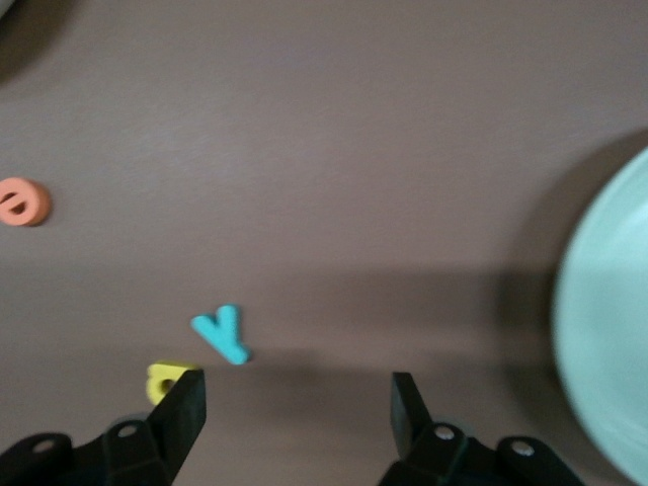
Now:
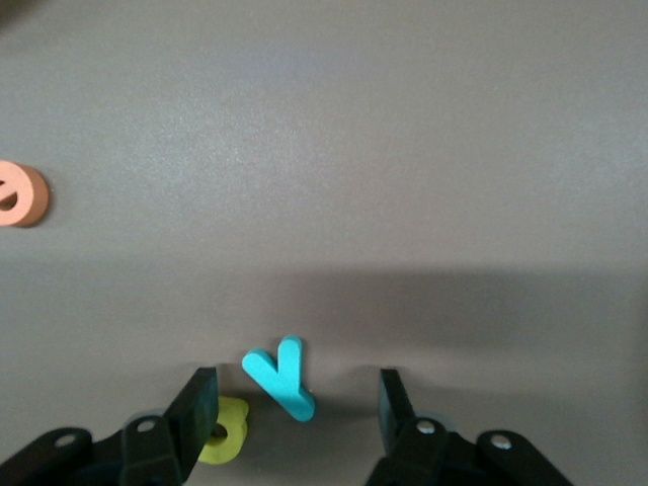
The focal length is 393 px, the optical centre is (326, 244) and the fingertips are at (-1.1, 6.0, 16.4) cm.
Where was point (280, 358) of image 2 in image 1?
[219, 318]
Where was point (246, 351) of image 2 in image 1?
[194, 315]
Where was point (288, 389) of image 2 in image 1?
[225, 341]
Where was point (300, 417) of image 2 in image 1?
[234, 361]
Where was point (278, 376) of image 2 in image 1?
[218, 331]
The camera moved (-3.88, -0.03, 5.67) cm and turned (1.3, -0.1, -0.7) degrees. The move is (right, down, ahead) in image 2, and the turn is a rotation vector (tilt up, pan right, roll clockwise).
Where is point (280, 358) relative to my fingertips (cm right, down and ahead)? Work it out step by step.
In image 1: (219, 318)
Lens distortion: small
Without the rotation = (219, 318) rotated by (-1.3, 0.1, 0.7) degrees = (218, 326)
Parallax in x = 218 - 280 = -62 px
Pixels from centre = 218 - 326 = -108 px
Depth = (focal length · move right - pixels from centre · move ahead) / parallax = (393 · (-3.88) - (-108) · 5.67) / (-62) = (-1524.84 - (-612.36)) / (-62) = -912.48 / (-62) = 14.7 cm
Right of the camera = (x - centre x) · depth / focal length = (280 - 326) · 14.7 / 393 = -1.7 cm
Down from the camera = (y - centre y) · depth / focal length = (358 - 244) · 14.7 / 393 = 4.3 cm
Offset = (right, down, depth) - fingertips = (-1.7, 4.3, 14.7) - (-1.1, 6.0, 16.4) = (-0.6, -1.7, -1.7) cm
Between the fingers? no
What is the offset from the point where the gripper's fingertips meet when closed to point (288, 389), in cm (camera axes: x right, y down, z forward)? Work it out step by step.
In image 1: (225, 341)
Lens distortion: small
Without the rotation = (225, 341) rotated by (-1.3, 0.1, 0.7) degrees = (224, 349)
Parallax in x = 224 - 288 = -64 px
Pixels from centre = 224 - 326 = -102 px
Depth = (focal length · move right - pixels from centre · move ahead) / parallax = (393 · (-3.88) - (-102) · 5.67) / (-64) = (-1524.84 - (-578.34)) / (-64) = -946.5 / (-64) = 14.8 cm
Right of the camera = (x - centre x) · depth / focal length = (288 - 326) · 14.8 / 393 = -1.4 cm
Down from the camera = (y - centre y) · depth / focal length = (389 - 244) · 14.8 / 393 = 5.5 cm
Offset = (right, down, depth) - fingertips = (-1.4, 5.5, 14.8) - (-1.1, 6.0, 16.4) = (-0.3, -0.5, -1.6) cm
Between the fingers? yes
